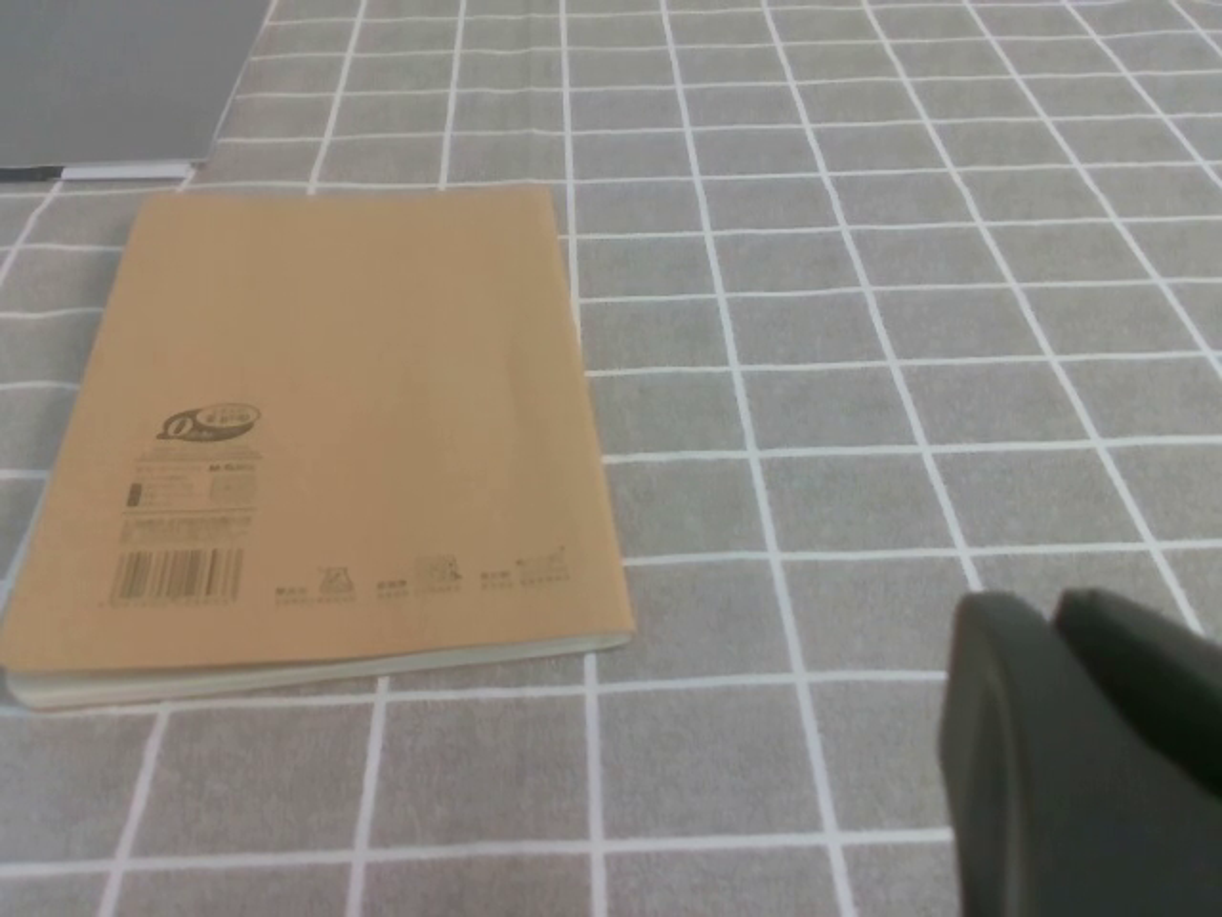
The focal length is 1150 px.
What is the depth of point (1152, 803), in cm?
7.3
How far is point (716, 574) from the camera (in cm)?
30.3
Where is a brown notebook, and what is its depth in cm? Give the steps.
Position in the image: (346, 423)
Edges: (57, 459), (589, 398)
Size in pixels = √((589 − 57)² + (459 − 398)²) = 535 px
Real size ≈ 15.3 cm
Depth = focal length × real size / size in pixels = 1150 × 15.3 / 535 = 32.9 cm
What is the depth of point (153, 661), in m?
0.278
